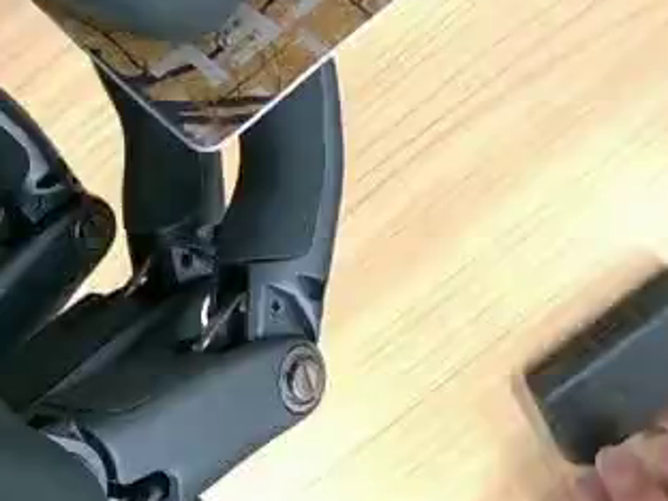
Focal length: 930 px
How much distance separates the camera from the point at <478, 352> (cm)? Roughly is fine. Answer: In this image, the depth of the point at <478, 352> is roughly 37 centimeters.
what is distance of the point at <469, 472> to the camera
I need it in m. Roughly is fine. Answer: Measured from the camera, the point at <469, 472> is 0.41 meters away.
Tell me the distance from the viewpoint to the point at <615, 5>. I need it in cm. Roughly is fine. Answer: Along the camera's viewing axis, the point at <615, 5> is 30 centimeters out.
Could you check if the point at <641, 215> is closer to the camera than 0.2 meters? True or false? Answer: false
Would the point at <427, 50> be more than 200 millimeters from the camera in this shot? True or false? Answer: true
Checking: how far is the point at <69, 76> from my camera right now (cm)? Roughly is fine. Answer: The depth of the point at <69, 76> is 23 centimeters.
